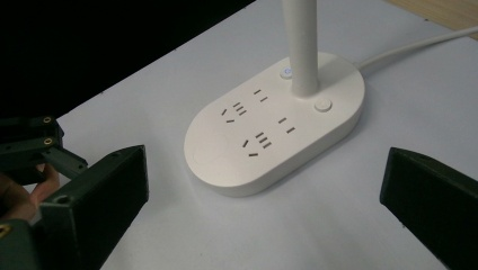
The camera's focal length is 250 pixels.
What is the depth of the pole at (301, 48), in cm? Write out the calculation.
True span ≈ 2.1 cm
Edges: (289, 49), (316, 48)
Span in pixels = sqrt((316 - 289)^2 + (49 - 48)^2) = 27 px
Distance from the camera = focal length * true span / span in pixels = 250 * 2.1 / 27 = 19.4 cm
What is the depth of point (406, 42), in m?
0.267
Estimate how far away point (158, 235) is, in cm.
23.0
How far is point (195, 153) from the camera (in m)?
0.228
